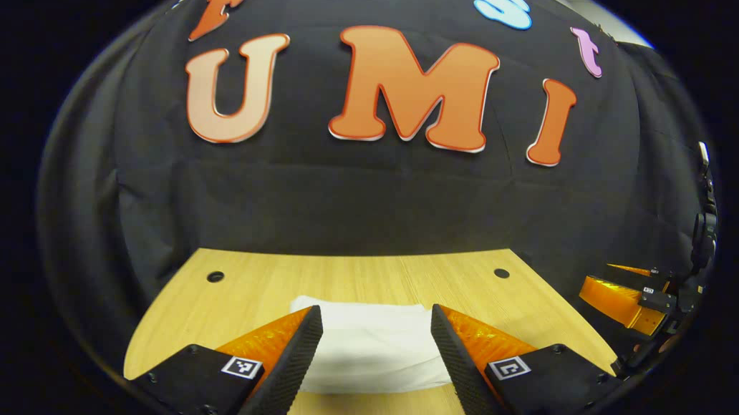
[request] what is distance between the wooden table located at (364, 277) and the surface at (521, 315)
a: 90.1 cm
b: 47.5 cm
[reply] b
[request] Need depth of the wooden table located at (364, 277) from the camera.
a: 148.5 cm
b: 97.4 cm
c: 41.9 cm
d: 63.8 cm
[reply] d
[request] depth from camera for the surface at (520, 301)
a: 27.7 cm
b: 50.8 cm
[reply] b
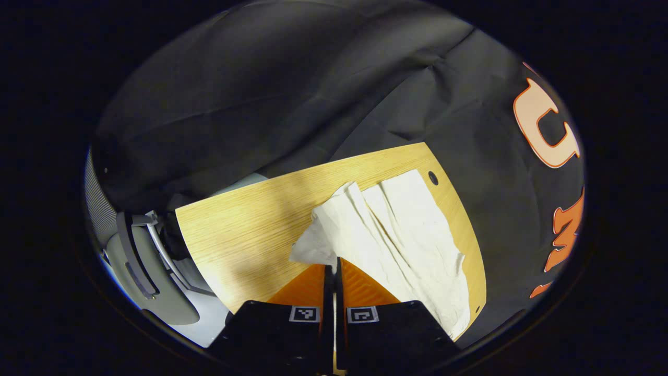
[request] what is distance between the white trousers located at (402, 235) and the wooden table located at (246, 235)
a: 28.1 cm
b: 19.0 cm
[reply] a
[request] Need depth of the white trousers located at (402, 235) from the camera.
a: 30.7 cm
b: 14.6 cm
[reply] a
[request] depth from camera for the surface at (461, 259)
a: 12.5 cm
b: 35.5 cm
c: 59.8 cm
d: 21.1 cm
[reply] b
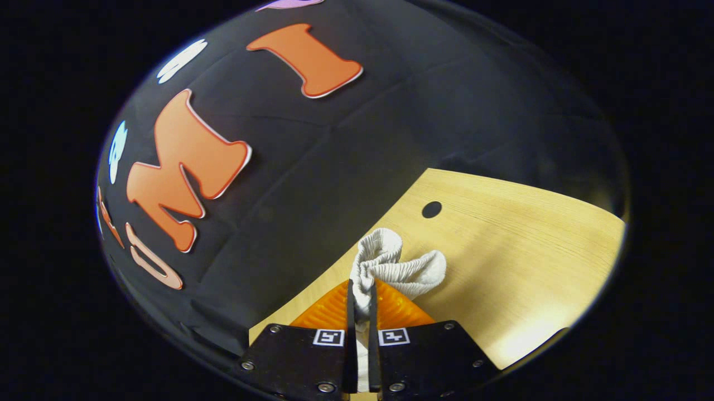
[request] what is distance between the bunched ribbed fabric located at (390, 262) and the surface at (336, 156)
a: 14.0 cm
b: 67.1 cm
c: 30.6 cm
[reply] c
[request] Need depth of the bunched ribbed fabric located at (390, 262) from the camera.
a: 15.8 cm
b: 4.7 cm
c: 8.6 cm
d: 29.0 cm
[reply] a
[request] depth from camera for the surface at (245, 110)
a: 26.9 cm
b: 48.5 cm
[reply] a
